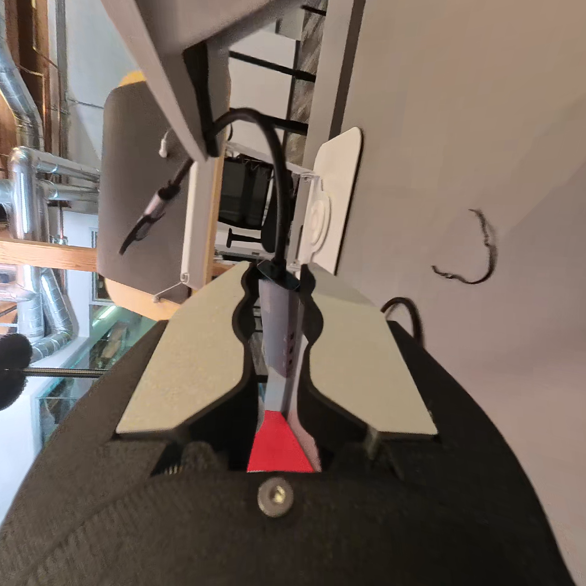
Operator: Let me know whether point (94, 242) is farther from the camera than 20 ft.
Robot: no
Operator: Which of point (98, 290) and point (198, 256) is the camera farther from?
Robot: point (98, 290)
Operator: Point (105, 93) and point (212, 309): which is further from the camera?
Robot: point (105, 93)
Operator: At what distance from the camera does point (102, 285) appear? Measure in feet.
Robot: approximately 14.3 ft
Operator: If you stretched a string from point (198, 256) straight to point (212, 309), how long would it be? Measure in feet.
Robot: approximately 0.9 ft
